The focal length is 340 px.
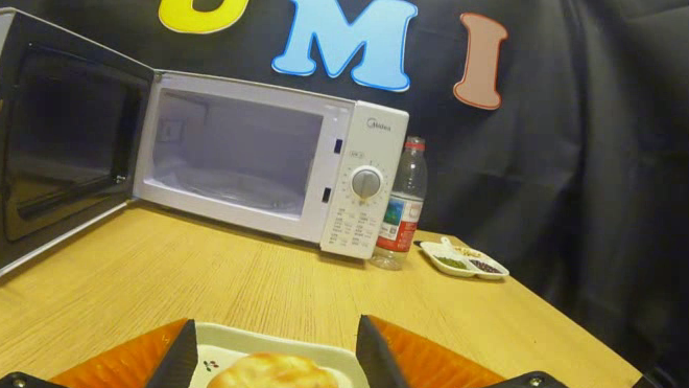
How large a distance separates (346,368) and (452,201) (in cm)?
71.5

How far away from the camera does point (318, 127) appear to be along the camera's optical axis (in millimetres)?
487

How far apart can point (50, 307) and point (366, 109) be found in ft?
1.42

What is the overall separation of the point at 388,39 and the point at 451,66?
0.18 metres

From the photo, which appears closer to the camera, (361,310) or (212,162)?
(361,310)

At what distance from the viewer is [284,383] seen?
0.14 metres

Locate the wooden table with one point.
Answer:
(103,290)

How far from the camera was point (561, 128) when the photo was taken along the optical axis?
0.84m

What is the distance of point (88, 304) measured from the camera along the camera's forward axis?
201mm

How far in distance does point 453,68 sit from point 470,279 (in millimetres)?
596

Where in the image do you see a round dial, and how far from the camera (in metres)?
(367, 182), 0.463 metres

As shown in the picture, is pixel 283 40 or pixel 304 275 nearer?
pixel 304 275

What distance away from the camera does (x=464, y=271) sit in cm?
52.4

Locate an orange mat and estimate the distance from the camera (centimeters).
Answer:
(436, 364), 10.5 centimeters

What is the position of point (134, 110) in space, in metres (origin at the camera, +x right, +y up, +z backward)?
(-0.282, 0.133, -0.390)

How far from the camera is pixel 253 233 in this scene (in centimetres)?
48.8

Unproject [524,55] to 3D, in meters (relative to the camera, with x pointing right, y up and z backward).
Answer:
(0.533, 0.433, -0.800)

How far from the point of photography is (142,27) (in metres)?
0.74

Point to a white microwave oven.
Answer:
(270, 161)

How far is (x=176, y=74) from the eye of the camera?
42.6 cm

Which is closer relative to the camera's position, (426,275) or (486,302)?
(486,302)
